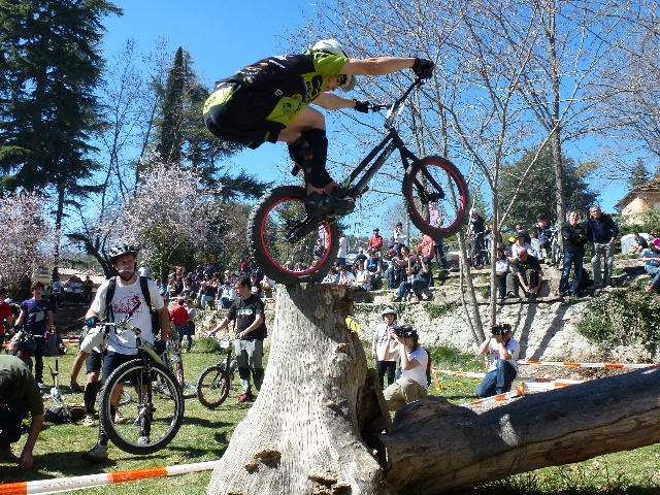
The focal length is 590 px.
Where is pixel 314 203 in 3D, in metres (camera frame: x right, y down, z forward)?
(-0.13, -0.35, 4.75)

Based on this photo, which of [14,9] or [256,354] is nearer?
[256,354]

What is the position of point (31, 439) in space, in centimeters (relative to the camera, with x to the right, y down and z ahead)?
(-263, 169, 523)

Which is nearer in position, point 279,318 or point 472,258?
point 279,318

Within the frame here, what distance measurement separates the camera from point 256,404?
4352 mm

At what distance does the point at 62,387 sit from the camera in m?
10.6

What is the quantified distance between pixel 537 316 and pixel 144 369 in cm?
958

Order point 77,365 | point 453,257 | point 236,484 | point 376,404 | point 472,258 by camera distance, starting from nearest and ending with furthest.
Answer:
point 236,484 → point 376,404 → point 77,365 → point 472,258 → point 453,257

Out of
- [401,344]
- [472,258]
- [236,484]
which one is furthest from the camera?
[472,258]

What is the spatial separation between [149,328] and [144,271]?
383 cm

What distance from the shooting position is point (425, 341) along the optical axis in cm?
1432

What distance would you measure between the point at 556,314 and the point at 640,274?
2.70 meters

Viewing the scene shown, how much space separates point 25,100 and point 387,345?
93.1 ft

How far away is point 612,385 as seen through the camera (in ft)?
14.8

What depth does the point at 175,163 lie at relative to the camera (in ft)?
115

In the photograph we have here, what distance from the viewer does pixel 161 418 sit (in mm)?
7863

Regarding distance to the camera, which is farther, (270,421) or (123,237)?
(123,237)

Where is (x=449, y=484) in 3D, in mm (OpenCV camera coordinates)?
(860, 1710, 4297)

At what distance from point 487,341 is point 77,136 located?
96.1 ft

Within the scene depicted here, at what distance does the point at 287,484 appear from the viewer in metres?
3.82

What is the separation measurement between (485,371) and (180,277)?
47.3 feet

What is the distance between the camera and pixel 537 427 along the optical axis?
4.34 m

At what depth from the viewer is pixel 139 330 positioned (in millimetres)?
5793
